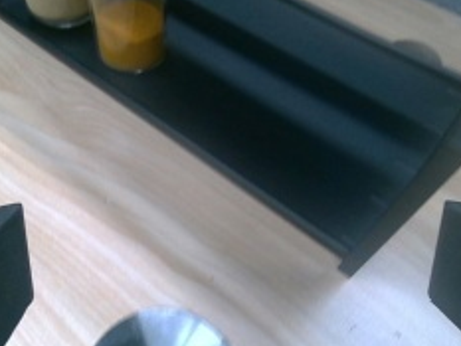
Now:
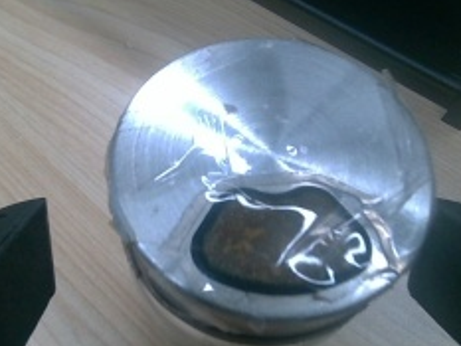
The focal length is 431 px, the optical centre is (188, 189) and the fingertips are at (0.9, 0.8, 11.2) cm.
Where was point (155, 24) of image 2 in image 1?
[128, 183]
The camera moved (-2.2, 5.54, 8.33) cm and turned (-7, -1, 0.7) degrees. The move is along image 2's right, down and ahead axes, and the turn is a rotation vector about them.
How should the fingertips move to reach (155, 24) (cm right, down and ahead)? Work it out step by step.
In image 1: (128, 183)
Lens distortion: small
With the camera's turn undone = (128, 183) rotated by (7, 1, -0.7) degrees = (135, 131)
Shift in y = 131 - 24 = 107 px
Pixels from centre = 131 - 189 = -58 px
Depth = (focal length * move down - pixels from centre * move ahead) / shift = (431 * 5.54 - (-58) * 8.33) / 107 = (2387.74 - (-483.14)) / 107 = 2870.88 / 107 = 26.8 cm
Right of the camera = (x - centre x) * depth / focal length = (155 - 188) * 26.8 / 431 = -2.1 cm
Down from the camera = (y - centre y) * depth / focal length = (24 - 189) * 26.8 / 431 = -10.3 cm
From the fingertips = (right, down, depth) - fingertips = (-2.1, -10.3, 26.8) - (0.9, 0.8, 11.2) = (-3.0, -11.1, 15.6) cm
Is that point where the fingertips would close? no
